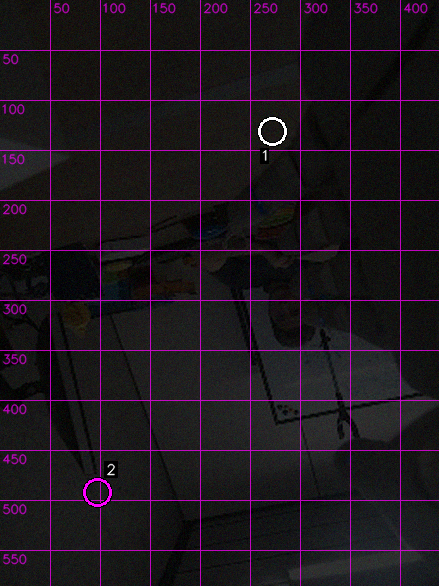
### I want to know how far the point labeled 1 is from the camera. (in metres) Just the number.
0.35

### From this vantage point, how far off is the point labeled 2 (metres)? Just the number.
1.66

